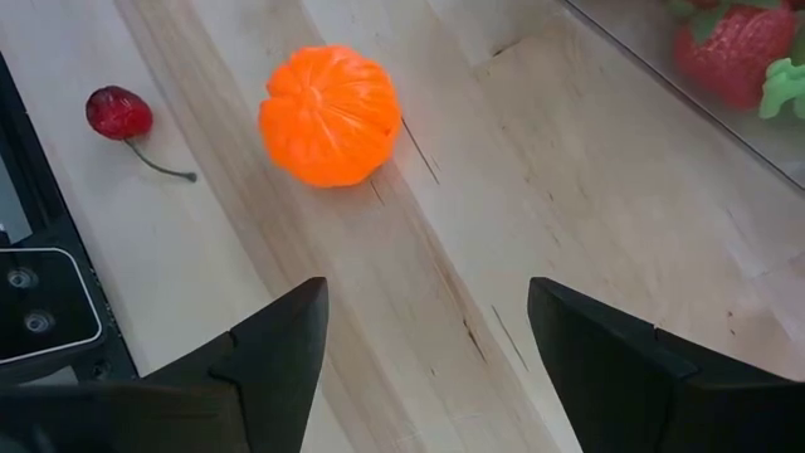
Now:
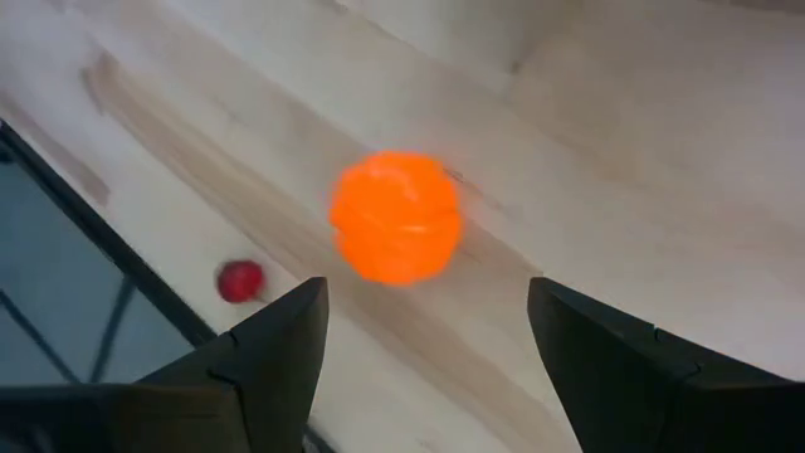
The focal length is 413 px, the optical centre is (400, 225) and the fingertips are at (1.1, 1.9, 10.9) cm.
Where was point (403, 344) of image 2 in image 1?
[269, 253]
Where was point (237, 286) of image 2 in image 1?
[118, 115]
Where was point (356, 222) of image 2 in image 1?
[296, 90]
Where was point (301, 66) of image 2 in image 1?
out of view
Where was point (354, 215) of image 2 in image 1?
[297, 83]
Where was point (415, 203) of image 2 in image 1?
[362, 99]
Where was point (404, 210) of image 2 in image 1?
[349, 100]
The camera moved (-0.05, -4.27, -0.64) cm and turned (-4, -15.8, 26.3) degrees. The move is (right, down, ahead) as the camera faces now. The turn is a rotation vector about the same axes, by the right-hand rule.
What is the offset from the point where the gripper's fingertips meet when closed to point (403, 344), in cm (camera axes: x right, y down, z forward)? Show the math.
Same point in image 1: (269, 253)
Lens distortion: small
Corrected for the turn = (269, 253) rotated by (4, 15.8, -26.3) degrees = (402, 252)
Shift in y = 252 - 344 = -92 px
Pixels from centre = 252 - 225 = 27 px
Depth = (focal length * move down - pixels from centre * move ahead) / shift = (413 * (-4.27) - 27 * (-0.64)) / (-92) = (-1763.51 - (-17.28)) / (-92) = -1746.23 / (-92) = 19.0 cm
Right of the camera = (x - centre x) * depth / focal length = (403 - 400) * 19.0 / 413 = 0.1 cm
Down from the camera = (y - centre y) * depth / focal length = (344 - 225) * 19.0 / 413 = 5.5 cm
From the fingertips = (right, down, depth) - fingertips = (0.1, 5.5, 19.0) - (1.1, 1.9, 10.9) = (-1.0, 3.6, 8.1) cm
Would closing now pinch that exact spot? no
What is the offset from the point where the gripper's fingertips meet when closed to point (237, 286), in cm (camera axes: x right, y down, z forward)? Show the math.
Same point in image 1: (118, 115)
Lens distortion: small
Corrected for the turn = (118, 115) rotated by (4, 15.8, -26.3) degrees = (235, 198)
Shift in y = 198 - 286 = -88 px
Pixels from centre = 198 - 225 = -27 px
Depth = (focal length * move down - pixels from centre * move ahead) / shift = (413 * (-4.27) - (-27) * (-0.64)) / (-88) = (-1763.51 - 17.28) / (-88) = -1780.79 / (-88) = 20.2 cm
Right of the camera = (x - centre x) * depth / focal length = (237 - 400) * 20.2 / 413 = -8.0 cm
Down from the camera = (y - centre y) * depth / focal length = (286 - 225) * 20.2 / 413 = 3.0 cm
From the fingertips = (right, down, depth) - fingertips = (-8.0, 3.0, 20.2) - (1.1, 1.9, 10.9) = (-9.1, 1.1, 9.3) cm
Would closing now pinch that exact spot? no
